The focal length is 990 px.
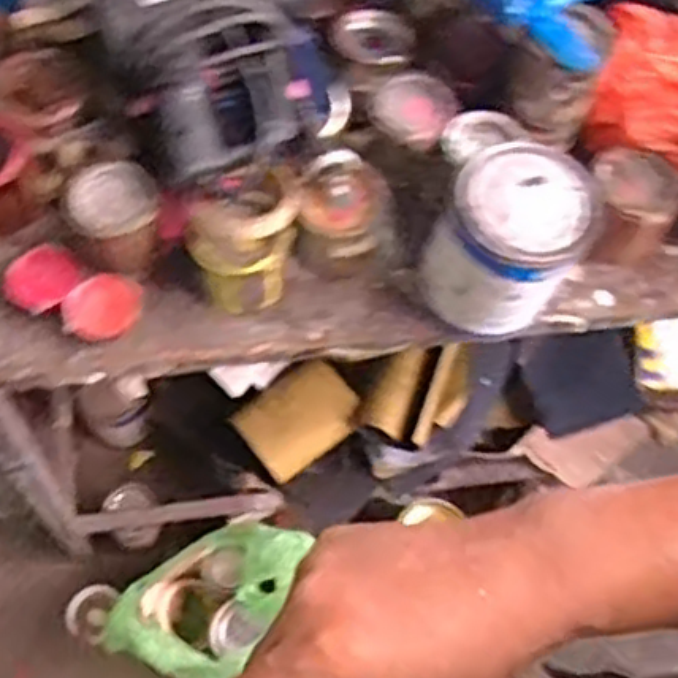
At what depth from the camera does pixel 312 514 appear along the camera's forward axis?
1.321 meters

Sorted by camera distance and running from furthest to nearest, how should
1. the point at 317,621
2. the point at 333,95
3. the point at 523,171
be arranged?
the point at 333,95, the point at 523,171, the point at 317,621

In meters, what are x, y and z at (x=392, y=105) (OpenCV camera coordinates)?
(0.043, -0.192, 0.810)

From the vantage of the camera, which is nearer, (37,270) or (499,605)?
(499,605)

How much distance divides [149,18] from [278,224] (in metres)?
0.187

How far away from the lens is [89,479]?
153.3 centimetres

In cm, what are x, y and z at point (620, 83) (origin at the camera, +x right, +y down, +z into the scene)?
(22.7, -20.7, 80.7)

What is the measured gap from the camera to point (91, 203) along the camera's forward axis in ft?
2.464

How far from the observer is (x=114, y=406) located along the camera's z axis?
4.642 feet

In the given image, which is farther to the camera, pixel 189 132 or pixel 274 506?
pixel 274 506

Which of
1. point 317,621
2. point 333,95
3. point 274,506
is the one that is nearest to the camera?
point 317,621

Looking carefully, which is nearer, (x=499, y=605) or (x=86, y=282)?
(x=499, y=605)

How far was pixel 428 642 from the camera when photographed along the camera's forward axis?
0.362 metres

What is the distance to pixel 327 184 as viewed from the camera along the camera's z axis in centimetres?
78.6

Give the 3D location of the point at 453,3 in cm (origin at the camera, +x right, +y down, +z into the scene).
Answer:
(9.8, -28.7, 84.8)

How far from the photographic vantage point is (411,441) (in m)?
1.268

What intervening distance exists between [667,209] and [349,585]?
0.538 metres

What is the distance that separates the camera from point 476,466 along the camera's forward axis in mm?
1337

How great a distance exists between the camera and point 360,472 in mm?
1333

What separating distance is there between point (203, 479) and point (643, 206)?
847 mm

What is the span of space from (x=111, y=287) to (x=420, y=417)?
60.7cm

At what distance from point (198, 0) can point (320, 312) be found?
26.0 cm

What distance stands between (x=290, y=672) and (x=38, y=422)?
3.475ft
